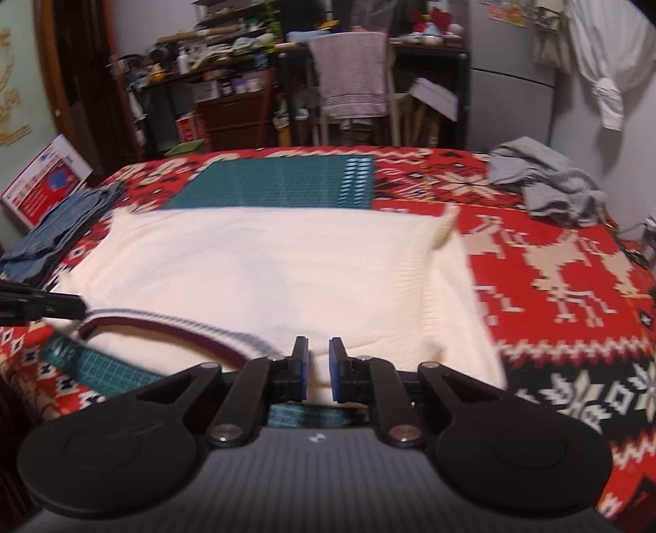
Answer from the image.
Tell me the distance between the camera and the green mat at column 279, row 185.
Around 41.7 cm.

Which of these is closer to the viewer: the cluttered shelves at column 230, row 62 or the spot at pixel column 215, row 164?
Going with the spot at pixel column 215, row 164.

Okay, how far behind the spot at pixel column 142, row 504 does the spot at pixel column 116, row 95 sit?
The spot at pixel column 116, row 95 is farther by 154.0 cm.

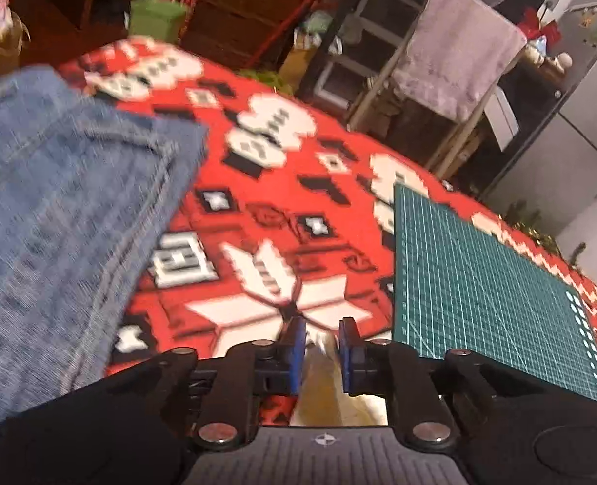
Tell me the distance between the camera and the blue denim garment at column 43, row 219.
Around 12.9 cm.

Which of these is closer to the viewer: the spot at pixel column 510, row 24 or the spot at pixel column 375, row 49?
Going with the spot at pixel column 510, row 24.

